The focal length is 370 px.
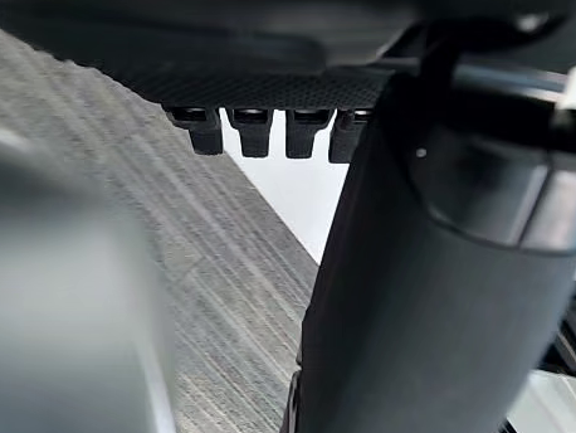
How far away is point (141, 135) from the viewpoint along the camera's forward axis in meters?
0.580

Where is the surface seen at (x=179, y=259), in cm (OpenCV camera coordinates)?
(-16.9, 6.8, 58.5)

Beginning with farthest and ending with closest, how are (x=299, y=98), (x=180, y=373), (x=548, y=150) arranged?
(x=180, y=373) → (x=299, y=98) → (x=548, y=150)

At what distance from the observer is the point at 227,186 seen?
633mm

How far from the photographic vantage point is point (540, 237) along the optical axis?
4.2cm

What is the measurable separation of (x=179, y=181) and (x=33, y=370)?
0.417 metres

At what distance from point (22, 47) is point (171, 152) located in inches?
9.50

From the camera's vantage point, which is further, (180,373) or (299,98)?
(180,373)

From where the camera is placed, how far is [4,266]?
0.722 feet

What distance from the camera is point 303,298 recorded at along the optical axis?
675 mm

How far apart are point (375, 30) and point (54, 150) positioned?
0.592 meters

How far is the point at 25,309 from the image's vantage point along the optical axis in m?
0.219

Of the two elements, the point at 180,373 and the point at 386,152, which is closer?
the point at 386,152

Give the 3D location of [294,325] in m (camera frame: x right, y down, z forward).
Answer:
(0.014, 0.192, 0.660)

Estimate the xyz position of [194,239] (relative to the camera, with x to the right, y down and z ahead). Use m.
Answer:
(-0.149, 0.037, 0.599)

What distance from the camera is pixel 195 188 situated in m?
0.609

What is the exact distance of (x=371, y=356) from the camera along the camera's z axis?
52 mm

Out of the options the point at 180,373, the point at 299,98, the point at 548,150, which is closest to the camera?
the point at 548,150

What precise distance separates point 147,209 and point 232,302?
0.200 metres

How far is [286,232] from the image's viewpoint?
0.674 m

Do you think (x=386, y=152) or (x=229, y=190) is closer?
(x=386, y=152)

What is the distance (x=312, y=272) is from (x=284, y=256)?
64 mm

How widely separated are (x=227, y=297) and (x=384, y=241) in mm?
589
